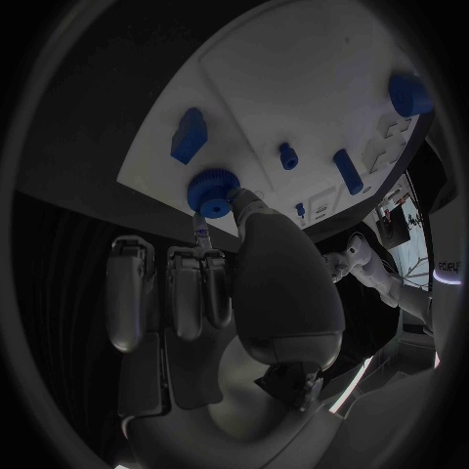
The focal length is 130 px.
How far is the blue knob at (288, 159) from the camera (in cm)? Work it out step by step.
Actual size ≈ 1.8 cm
Endpoints: (287, 143), (290, 169)
Apparent size = √((290 − 287)² + (169 − 143)²) = 26 px
Depth = focal length × actual size ÷ apparent size = 130 × 1.8 ÷ 26 = 9.0 cm
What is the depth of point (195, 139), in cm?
6.4
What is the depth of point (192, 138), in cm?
6.3
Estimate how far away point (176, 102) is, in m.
0.064
